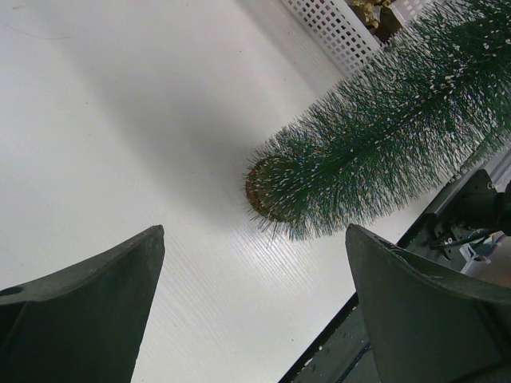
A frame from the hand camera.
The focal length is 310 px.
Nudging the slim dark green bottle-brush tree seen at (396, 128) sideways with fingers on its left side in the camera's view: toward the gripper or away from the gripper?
away from the gripper
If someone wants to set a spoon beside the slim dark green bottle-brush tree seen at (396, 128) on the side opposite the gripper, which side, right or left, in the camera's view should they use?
right
